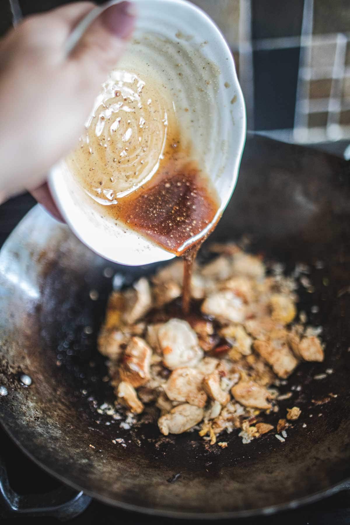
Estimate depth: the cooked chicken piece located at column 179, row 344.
41.9 centimetres.
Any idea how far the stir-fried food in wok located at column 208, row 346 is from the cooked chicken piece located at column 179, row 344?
I get 3.1 centimetres.
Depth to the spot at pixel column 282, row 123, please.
Around 56.9 centimetres.
